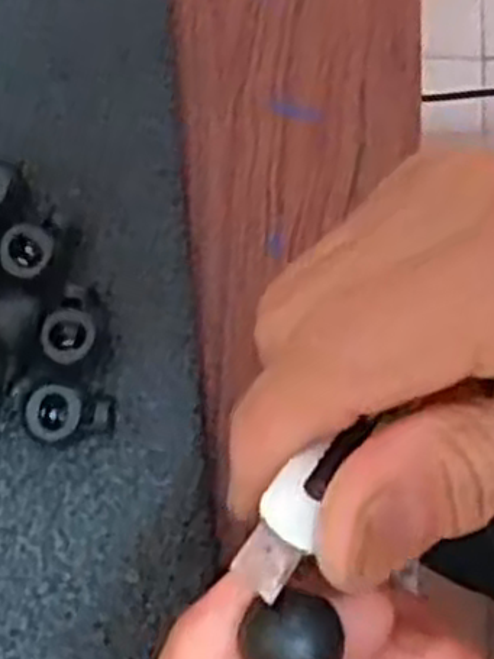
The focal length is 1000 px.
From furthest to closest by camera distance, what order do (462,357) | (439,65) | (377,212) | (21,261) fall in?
(439,65) > (21,261) > (377,212) > (462,357)

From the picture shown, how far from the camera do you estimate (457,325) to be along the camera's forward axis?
171 mm

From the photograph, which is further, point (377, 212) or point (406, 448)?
point (377, 212)

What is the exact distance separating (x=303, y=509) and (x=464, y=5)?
0.724 meters

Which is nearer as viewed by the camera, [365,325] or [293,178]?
[365,325]

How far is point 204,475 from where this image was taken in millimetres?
263

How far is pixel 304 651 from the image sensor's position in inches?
6.90

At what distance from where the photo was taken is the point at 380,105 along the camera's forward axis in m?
0.283

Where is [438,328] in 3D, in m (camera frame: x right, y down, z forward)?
(0.033, 0.000, 0.172)

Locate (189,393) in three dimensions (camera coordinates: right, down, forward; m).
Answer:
(-0.015, 0.016, 0.265)

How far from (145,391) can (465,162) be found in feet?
0.355

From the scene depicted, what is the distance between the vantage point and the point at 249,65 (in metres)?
0.280

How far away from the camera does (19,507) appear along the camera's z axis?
0.859ft

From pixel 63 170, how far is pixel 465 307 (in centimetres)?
14.0

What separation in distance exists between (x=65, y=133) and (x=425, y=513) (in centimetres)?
15.3

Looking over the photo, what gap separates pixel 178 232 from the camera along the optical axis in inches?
10.68

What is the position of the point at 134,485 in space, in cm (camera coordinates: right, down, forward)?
(-2.9, 4.0, 26.1)

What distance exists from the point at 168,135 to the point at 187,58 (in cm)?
2.4

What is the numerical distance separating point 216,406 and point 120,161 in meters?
0.071

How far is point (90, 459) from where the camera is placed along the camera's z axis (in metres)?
0.262

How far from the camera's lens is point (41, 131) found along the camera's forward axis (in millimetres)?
273

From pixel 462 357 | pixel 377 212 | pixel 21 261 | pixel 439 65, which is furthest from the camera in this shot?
pixel 439 65

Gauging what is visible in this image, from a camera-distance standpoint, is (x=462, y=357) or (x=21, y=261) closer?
(x=462, y=357)
